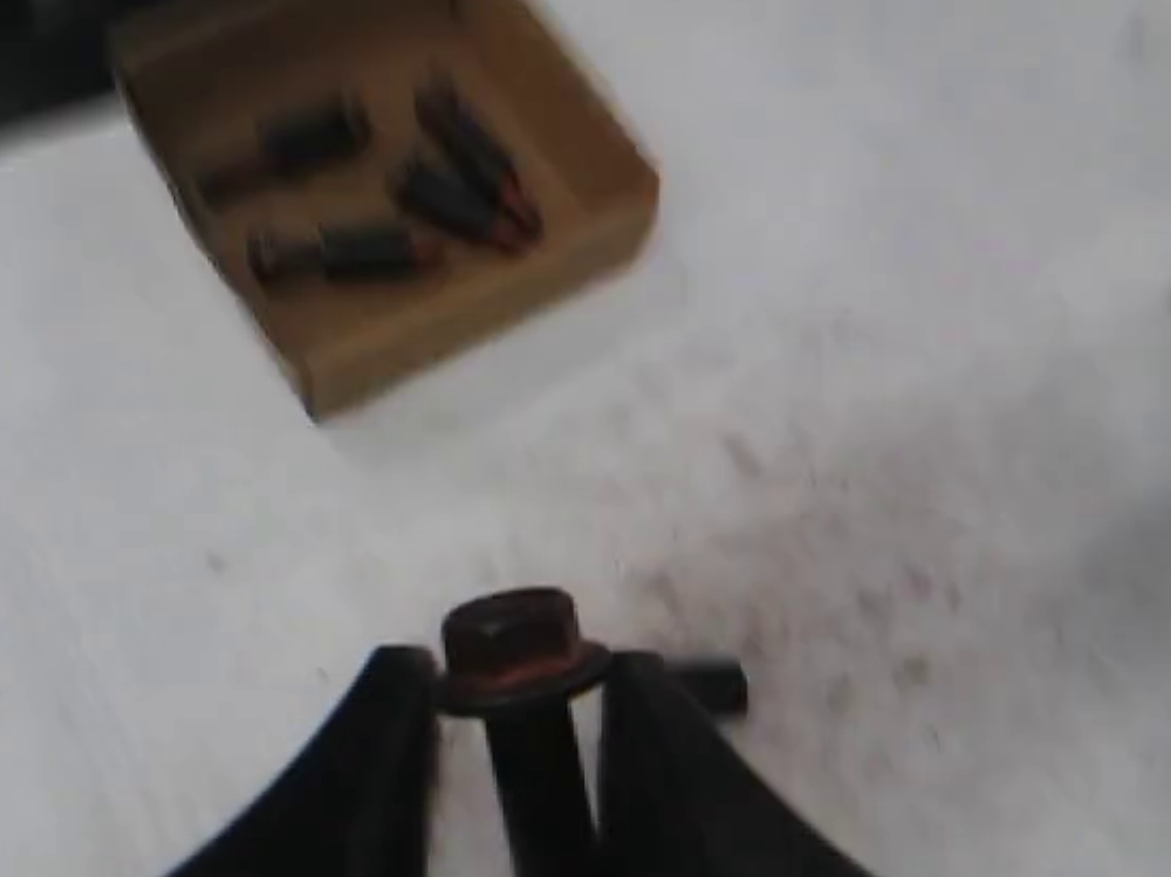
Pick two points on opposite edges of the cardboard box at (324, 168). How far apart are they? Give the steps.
True span ≈ 19.1 cm
Edge pixels: (195, 234), (561, 48)
Span in pixels = √((561 − 195)² + (234 − 48)²) = 411 px
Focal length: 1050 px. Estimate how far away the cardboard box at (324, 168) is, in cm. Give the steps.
Depth = focal length × true span / span in pixels = 1050 × 19.1 / 411 = 48.8 cm
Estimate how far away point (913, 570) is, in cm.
42.9
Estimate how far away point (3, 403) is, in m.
0.459
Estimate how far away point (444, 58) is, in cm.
55.7
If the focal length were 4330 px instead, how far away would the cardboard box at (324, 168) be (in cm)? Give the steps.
Depth = focal length × true span / span in pixels = 4330 × 19.1 / 411 = 201.2 cm
